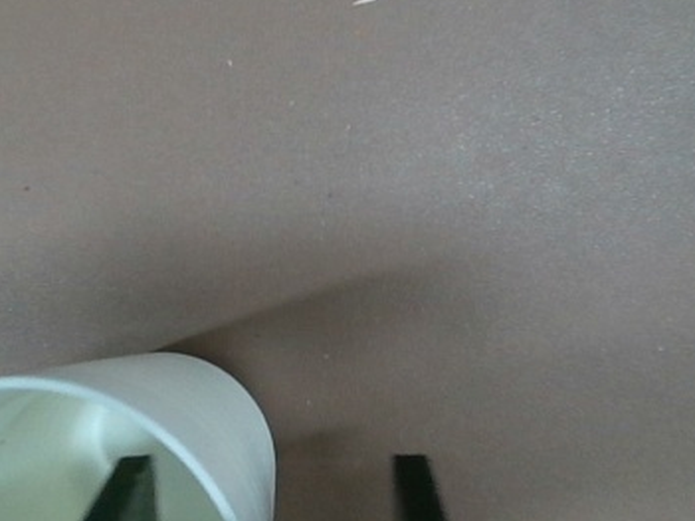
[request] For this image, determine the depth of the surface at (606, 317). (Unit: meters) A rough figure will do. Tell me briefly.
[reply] From where the picture was taken, the surface at (606, 317) is about 0.20 m away.
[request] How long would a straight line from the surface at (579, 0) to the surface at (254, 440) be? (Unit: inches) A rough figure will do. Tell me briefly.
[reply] The estimated distance from the surface at (254, 440) to the surface at (579, 0) is 5 in.
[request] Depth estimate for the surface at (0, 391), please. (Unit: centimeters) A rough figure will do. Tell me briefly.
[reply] The camera is separated from the surface at (0, 391) by 14 cm.
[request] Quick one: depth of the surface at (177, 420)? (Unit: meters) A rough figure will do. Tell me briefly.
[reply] The surface at (177, 420) is at a depth of 0.14 m.
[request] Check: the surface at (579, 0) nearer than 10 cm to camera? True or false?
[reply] False.
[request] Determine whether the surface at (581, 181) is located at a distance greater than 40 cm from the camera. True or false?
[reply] False.
